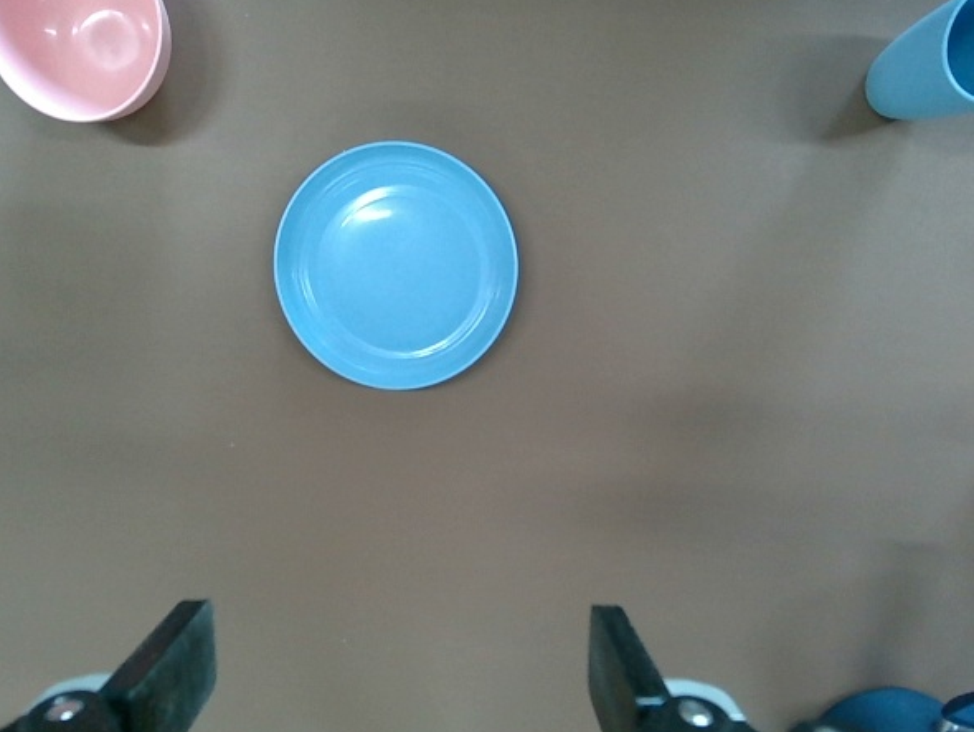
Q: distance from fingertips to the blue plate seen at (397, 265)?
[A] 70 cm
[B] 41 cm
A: [B] 41 cm
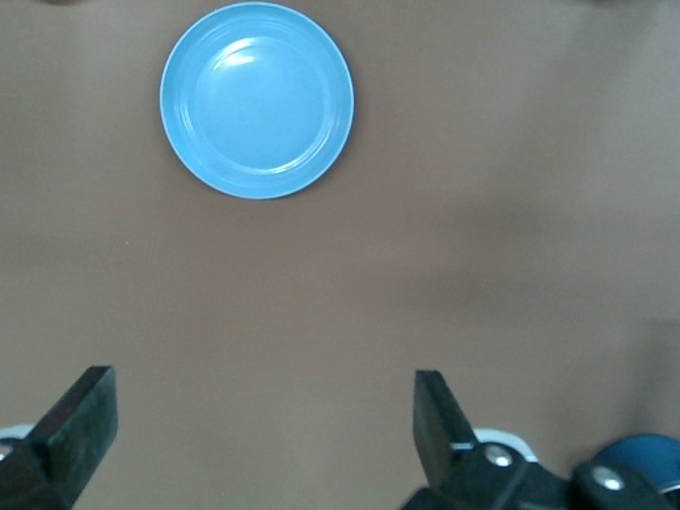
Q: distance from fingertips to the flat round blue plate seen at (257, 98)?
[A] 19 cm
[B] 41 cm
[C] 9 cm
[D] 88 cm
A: [B] 41 cm
